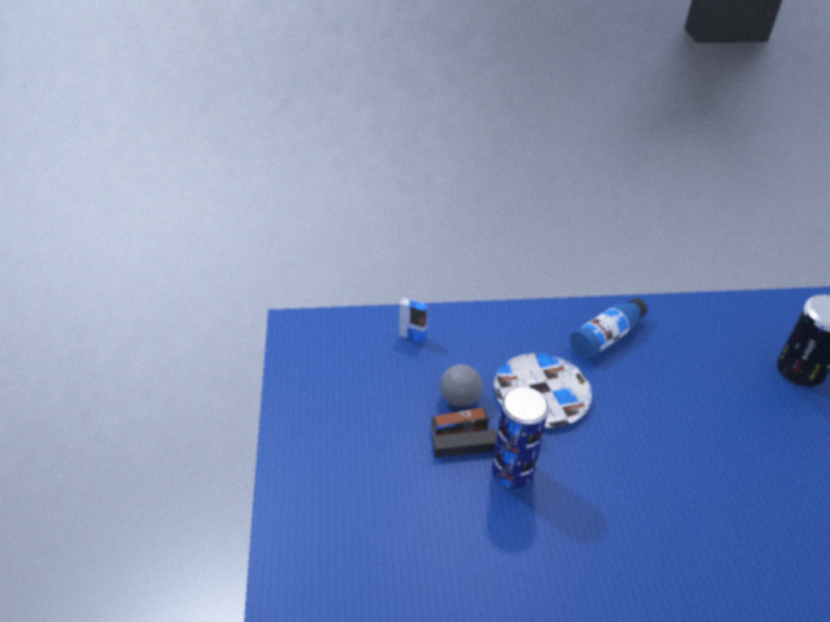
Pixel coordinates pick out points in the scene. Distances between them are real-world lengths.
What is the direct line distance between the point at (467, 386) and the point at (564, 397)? 14.7 centimetres.
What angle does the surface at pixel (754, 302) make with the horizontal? 0 degrees.
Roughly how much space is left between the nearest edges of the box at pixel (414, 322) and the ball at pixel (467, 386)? 8.8 centimetres.
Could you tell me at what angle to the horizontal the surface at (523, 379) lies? 0 degrees.
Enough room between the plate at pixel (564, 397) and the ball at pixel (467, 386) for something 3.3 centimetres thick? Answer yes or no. No.
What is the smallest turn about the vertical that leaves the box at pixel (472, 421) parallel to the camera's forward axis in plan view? 75 degrees.
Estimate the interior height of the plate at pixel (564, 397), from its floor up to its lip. 0.8 centimetres.
